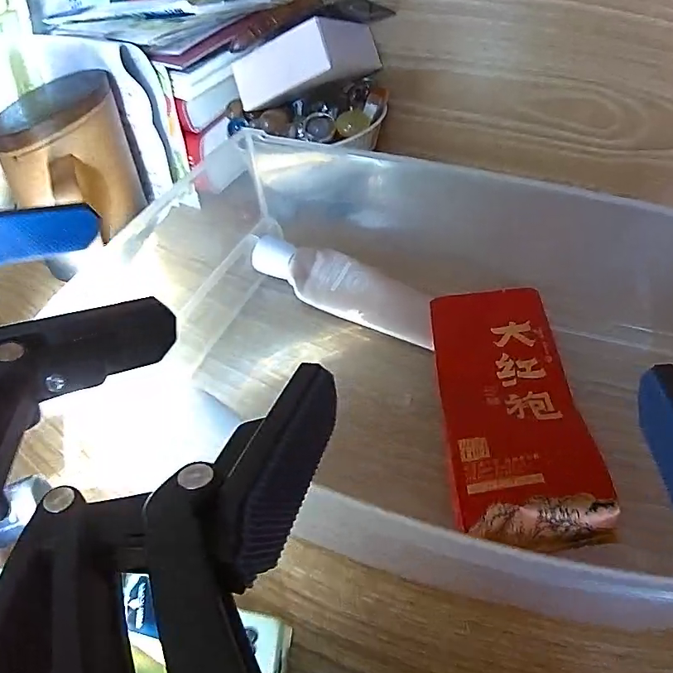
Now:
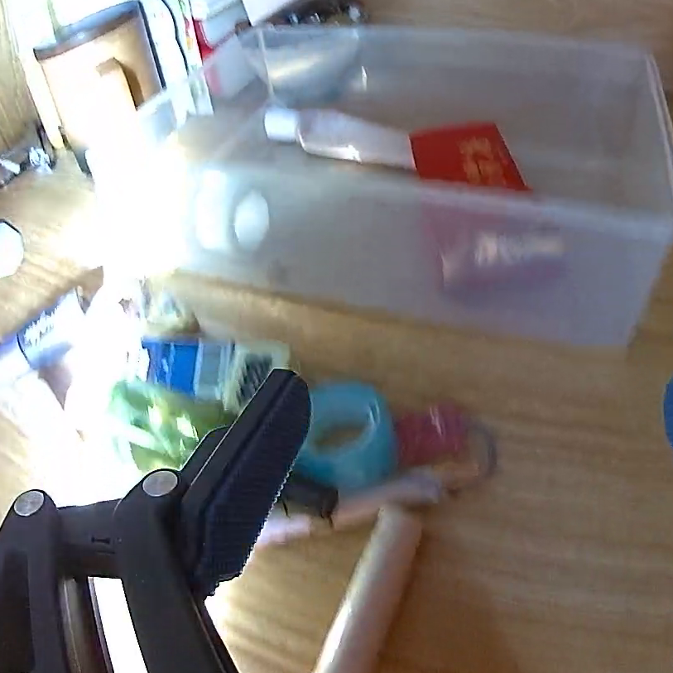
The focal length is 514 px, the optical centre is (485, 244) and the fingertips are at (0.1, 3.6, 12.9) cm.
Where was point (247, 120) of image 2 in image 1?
[234, 247]
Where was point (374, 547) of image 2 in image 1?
out of view
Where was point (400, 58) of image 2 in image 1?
[422, 195]
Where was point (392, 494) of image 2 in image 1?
out of view
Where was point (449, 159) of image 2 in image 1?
[477, 342]
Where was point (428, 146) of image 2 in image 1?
[452, 320]
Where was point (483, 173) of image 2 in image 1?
[520, 370]
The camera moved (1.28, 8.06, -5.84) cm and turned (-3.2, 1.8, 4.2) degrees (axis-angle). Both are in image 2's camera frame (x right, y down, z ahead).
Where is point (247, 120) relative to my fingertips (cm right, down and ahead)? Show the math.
Same point in image 1: (234, 247)
Lens distortion: too large to triangulate
Depth by eye: about 31.1 cm
Right of the camera: about -15.9 cm
Down from the camera: about -8.3 cm
From the fingertips = (right, down, depth) - fingertips = (-15.9, -8.3, 31.1) - (0.1, 3.6, 12.9) = (-16.0, -11.9, 18.2) cm
Between the fingers? no
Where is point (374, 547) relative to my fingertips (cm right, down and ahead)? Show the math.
Same point in image 1: out of view, so can't triangulate
Depth by eye: about 13.9 cm
Right of the camera: about -3.5 cm
Down from the camera: about 9.6 cm
From the fingertips = (right, down, depth) - fingertips = (-3.5, 9.6, 13.9) - (0.1, 3.6, 12.9) = (-3.6, 6.0, 1.0) cm
Between the fingers? no
